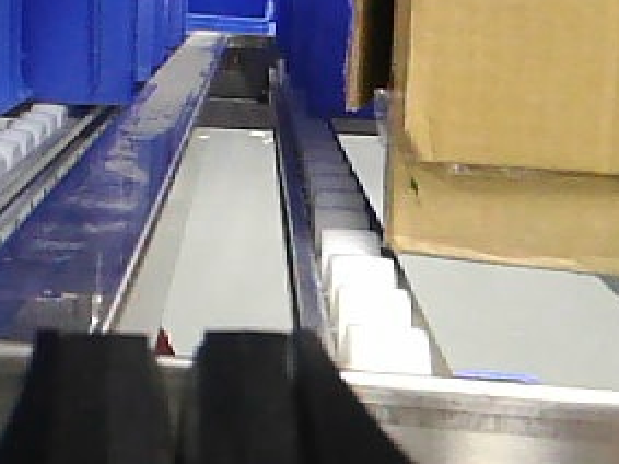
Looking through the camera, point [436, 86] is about 37 cm away.
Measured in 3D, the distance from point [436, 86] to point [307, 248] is 8 cm.
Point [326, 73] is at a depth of 71 cm.
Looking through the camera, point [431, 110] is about 37 cm away.
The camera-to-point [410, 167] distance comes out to 38 cm.
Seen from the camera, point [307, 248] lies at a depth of 40 cm.
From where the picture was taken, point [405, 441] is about 25 cm away.
